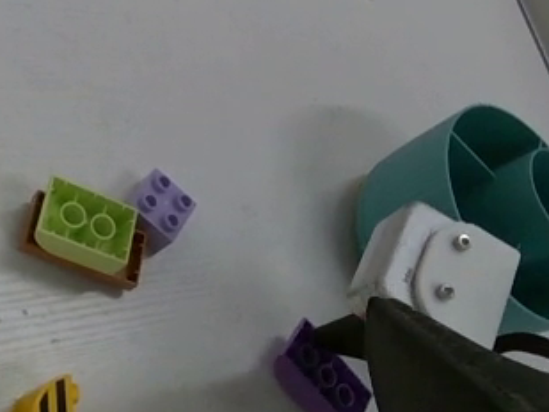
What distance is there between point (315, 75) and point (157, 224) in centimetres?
22.1

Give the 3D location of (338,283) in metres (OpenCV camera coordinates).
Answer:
(0.041, 0.051, 0.466)

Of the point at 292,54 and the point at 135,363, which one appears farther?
the point at 292,54

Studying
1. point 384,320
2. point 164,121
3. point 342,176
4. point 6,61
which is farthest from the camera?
point 342,176

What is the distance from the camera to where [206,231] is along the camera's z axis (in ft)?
1.35

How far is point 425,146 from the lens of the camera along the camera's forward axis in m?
0.45

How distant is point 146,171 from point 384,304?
28.1cm

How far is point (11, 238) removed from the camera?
33.2 cm

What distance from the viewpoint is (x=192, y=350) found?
0.37 m

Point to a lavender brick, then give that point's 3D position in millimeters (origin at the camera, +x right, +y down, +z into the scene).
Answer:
(162,205), at (-62, 0, 376)

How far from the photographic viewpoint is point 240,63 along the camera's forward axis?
1.608ft

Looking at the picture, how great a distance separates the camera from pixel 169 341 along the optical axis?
367 mm

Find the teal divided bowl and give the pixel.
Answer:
(496, 219)

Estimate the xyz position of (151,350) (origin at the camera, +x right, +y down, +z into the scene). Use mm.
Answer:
(-65, 76, 358)

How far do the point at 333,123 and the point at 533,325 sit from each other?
199 millimetres

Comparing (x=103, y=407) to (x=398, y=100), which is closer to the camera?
(x=103, y=407)

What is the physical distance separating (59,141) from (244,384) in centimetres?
17.0

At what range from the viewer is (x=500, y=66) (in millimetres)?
733

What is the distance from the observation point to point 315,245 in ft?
1.53
